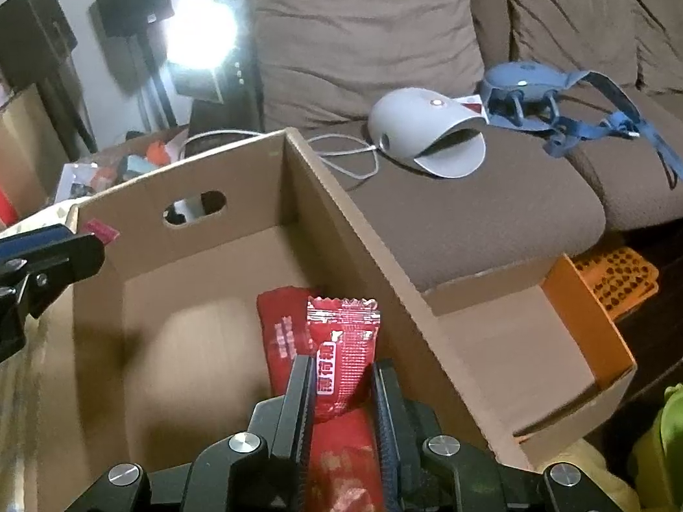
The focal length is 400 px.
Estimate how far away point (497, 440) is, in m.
0.15
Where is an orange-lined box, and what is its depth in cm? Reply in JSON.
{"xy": [579, 326], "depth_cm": 59.5}
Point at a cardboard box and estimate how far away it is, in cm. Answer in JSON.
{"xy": [352, 229], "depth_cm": 25.8}
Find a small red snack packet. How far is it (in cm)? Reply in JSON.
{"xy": [342, 352], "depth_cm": 12.7}
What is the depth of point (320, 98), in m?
0.77
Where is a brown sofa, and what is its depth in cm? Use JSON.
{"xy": [482, 28], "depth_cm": 87.0}
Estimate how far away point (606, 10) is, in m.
0.82
